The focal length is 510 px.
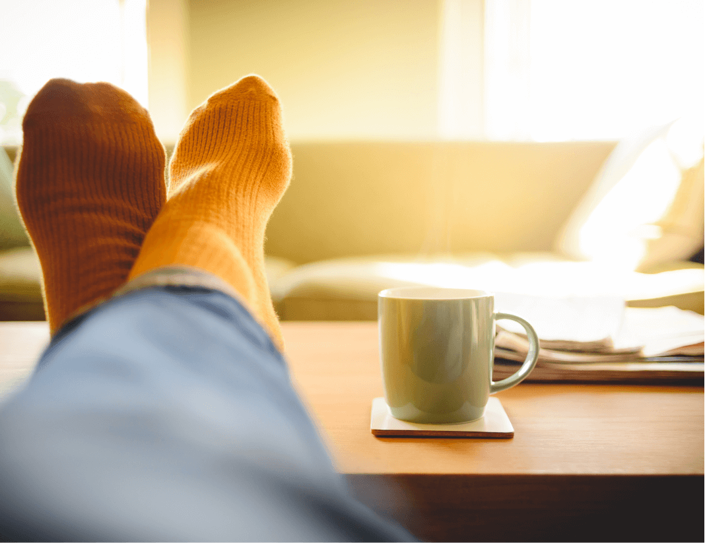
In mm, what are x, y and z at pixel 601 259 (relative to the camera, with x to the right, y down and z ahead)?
(611, -29, 1244)

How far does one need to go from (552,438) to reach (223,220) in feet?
1.00

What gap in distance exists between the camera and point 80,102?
0.64 m

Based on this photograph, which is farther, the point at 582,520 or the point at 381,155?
the point at 381,155

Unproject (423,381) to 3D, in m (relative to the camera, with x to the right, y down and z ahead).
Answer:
(0.05, 0.08, 0.35)

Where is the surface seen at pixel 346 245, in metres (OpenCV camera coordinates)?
(-0.02, -0.08, 1.53)

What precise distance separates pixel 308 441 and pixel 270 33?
2.82 m

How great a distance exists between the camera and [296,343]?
645 mm

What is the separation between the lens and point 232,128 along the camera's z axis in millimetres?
723

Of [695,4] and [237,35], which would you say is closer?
[695,4]

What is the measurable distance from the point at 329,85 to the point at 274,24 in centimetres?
42

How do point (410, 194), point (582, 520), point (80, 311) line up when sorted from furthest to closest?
point (410, 194) → point (582, 520) → point (80, 311)

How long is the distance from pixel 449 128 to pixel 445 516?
8.59 ft

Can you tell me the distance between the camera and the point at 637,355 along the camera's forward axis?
49cm

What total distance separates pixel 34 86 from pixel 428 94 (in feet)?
6.30

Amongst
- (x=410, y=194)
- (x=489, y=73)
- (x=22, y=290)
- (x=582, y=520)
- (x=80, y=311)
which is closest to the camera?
(x=80, y=311)

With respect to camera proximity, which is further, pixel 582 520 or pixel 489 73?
pixel 489 73

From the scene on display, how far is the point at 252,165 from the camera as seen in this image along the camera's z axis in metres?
0.64

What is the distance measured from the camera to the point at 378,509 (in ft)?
1.00

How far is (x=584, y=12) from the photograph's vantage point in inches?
93.2

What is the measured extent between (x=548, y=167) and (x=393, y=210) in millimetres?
480

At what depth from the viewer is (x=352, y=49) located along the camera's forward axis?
2674 millimetres

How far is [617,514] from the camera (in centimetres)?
31
